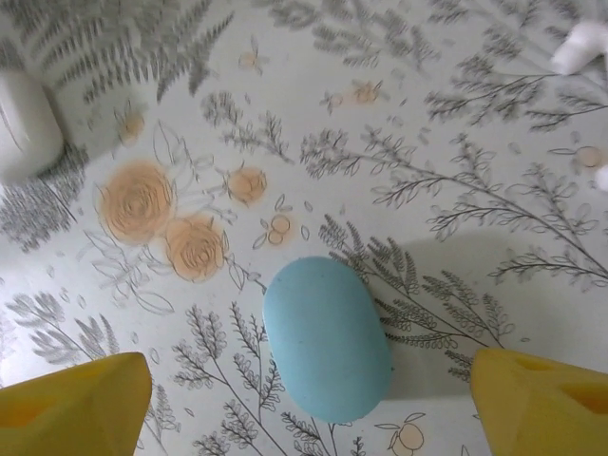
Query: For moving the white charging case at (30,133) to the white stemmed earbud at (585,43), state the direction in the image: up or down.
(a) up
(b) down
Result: a
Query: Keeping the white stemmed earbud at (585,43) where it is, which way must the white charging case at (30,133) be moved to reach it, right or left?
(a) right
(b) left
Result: a
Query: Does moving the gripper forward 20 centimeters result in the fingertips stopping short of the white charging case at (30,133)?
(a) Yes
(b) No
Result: b
